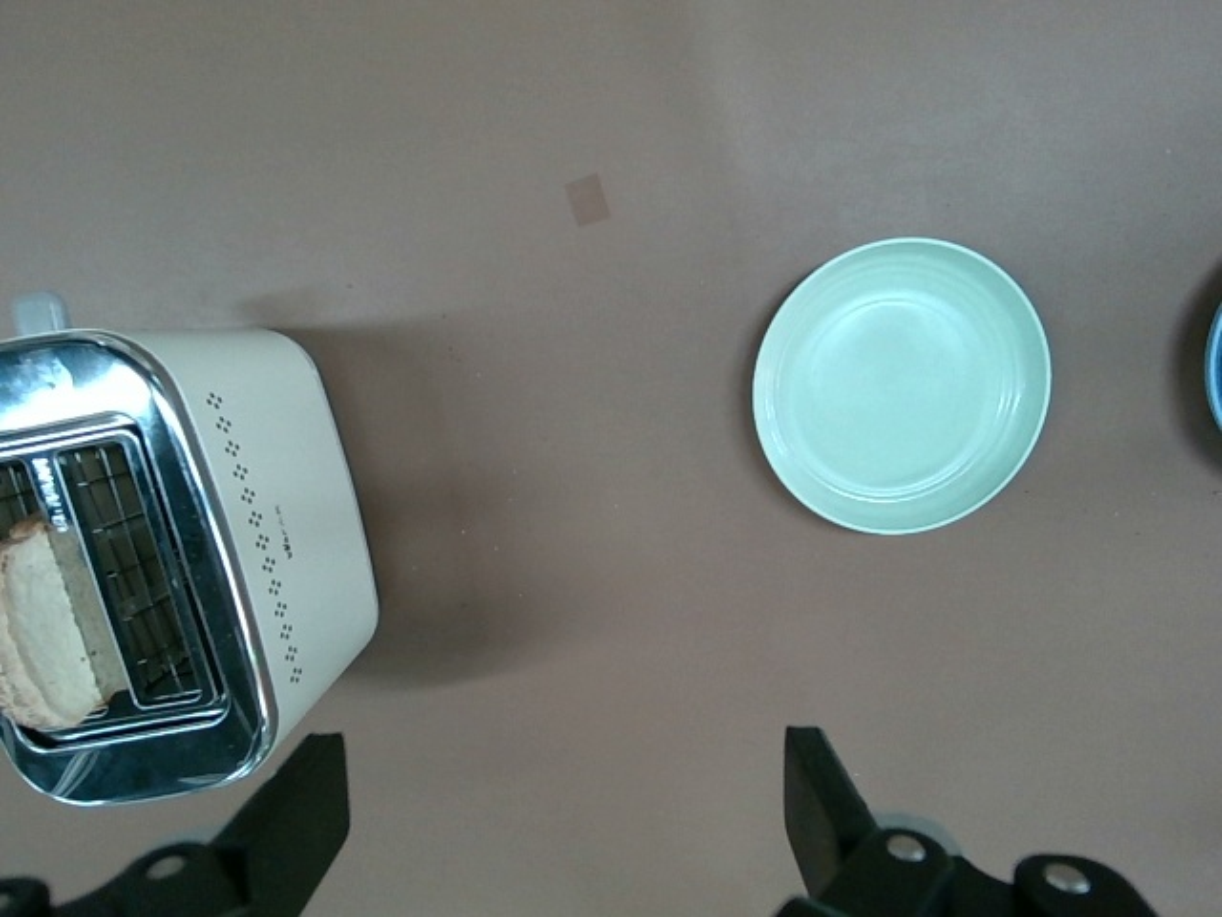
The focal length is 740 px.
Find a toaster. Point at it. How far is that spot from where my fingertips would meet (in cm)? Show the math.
Where the fingertips would meet: at (570, 746), depth ~ 16.4 cm
Toaster: at (182, 575), depth ~ 36.8 cm
Forward = object depth - fingertip depth = 36.8 - 16.4 = 20.4 cm
Right of the fingertips ~ -20.8 cm
Down from the fingertips ~ -0.7 cm
Straight-line distance = sqrt(forward**2 + right**2 + down**2) = sqrt(20.4**2 + (-20.8)**2 + (-0.7)**2) = 29.1 cm
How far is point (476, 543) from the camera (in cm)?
55.0
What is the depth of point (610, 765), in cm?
58.1
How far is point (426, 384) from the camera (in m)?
0.529
